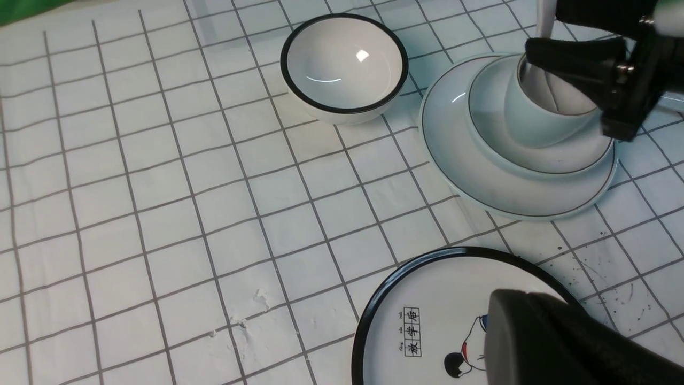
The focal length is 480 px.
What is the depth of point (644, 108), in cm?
31.8
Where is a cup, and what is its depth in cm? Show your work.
Location: (540, 127)
Edge pixels: (507, 88), (571, 134)
Size in the image = √((571 − 507)² + (134 − 88)²) = 79 px
Real size ≈ 6.5 cm
Depth = focal length × real size ÷ size in the image = 480 × 6.5 ÷ 79 = 39.5 cm
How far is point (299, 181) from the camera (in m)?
0.432
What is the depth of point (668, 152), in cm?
46.8
